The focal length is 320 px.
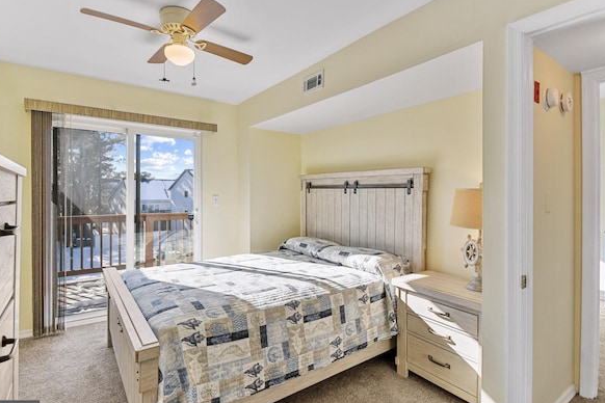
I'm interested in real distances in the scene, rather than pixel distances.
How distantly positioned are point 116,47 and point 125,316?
216 cm

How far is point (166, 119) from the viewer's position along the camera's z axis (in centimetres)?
363

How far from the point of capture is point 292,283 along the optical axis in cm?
235

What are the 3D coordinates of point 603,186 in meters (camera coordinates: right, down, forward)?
(3.69, -0.18, 3.94)

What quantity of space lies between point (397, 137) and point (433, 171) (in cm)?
54

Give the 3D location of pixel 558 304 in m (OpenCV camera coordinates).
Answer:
(1.61, 0.65, 2.02)

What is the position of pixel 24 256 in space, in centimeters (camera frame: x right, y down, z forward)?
(-260, 51, 297)

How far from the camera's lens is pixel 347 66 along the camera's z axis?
102 inches

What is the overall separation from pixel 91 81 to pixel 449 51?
335cm

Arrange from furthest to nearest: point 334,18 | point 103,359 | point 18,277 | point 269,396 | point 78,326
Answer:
point 78,326, point 103,359, point 334,18, point 269,396, point 18,277

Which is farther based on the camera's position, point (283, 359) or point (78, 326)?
point (78, 326)

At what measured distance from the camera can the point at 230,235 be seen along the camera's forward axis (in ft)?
13.7

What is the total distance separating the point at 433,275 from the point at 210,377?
1.81m

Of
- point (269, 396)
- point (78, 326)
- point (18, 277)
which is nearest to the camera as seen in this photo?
point (18, 277)

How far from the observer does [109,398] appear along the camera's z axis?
2.13 meters

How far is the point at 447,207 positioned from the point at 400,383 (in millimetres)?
1426

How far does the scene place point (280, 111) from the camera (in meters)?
3.41

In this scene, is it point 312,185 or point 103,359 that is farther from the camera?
point 312,185

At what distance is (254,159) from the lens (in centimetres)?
399

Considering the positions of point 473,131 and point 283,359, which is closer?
point 283,359

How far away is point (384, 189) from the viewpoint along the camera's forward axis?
312 cm

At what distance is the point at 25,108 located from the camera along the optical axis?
2929 mm

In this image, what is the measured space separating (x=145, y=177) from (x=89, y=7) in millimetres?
1934
